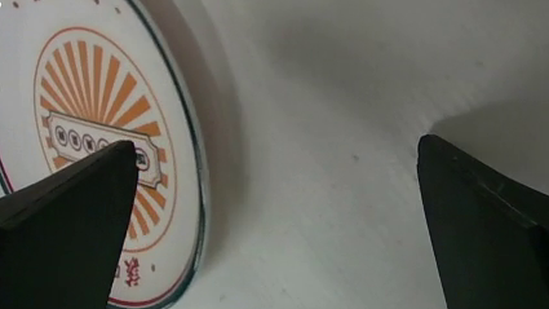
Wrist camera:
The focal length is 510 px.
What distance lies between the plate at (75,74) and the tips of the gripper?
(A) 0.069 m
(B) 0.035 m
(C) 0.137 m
(C)
